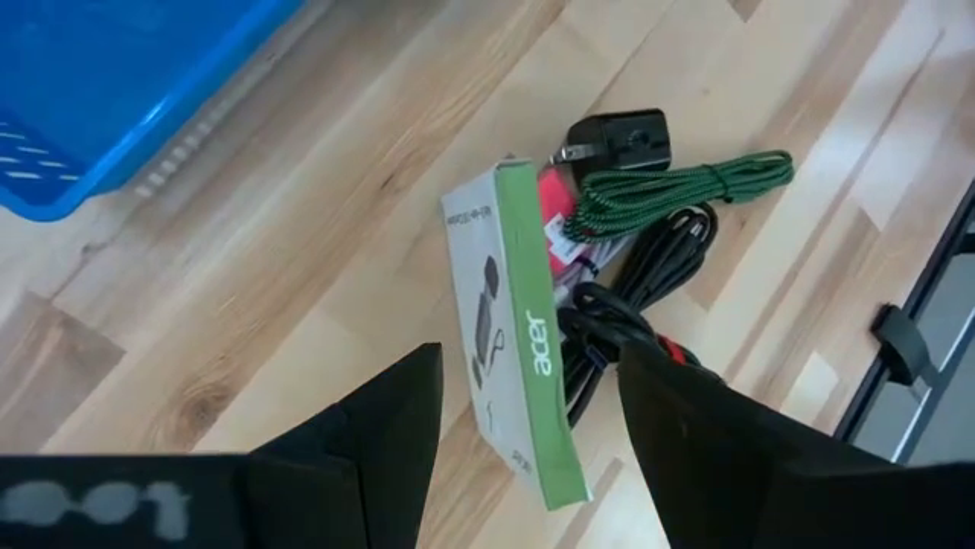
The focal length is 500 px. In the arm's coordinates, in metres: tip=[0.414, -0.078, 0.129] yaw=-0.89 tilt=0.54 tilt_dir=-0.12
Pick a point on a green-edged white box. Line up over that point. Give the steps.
Green-edged white box: at (492, 211)
Spot straight below the gripper: (403, 325)
Gap right in the picture ~ 0.011 m
Gap up in the picture ~ 0.042 m
Picture right, in the arm's axes = (cos(yaw), sin(yaw)) = (cos(-0.89), sin(-0.89)) = (0.629, -0.777)
Picture up, in the arm's axes = (-sin(yaw), cos(yaw)) = (0.777, 0.629)
Move = gap right * picture right + gap up * picture up = 0.011 * (0.629, -0.777) + 0.042 * (0.777, 0.629) = (0.040, 0.018) m
Target = tip + move = (0.414, -0.078) + (0.040, 0.018) = (0.454, -0.060) m
Length of the move = sqrt(0.040**2 + 0.018**2) = 0.044 m
Lined up to begin with (within 0.02 m)? 0.044 >= 0.02, so no
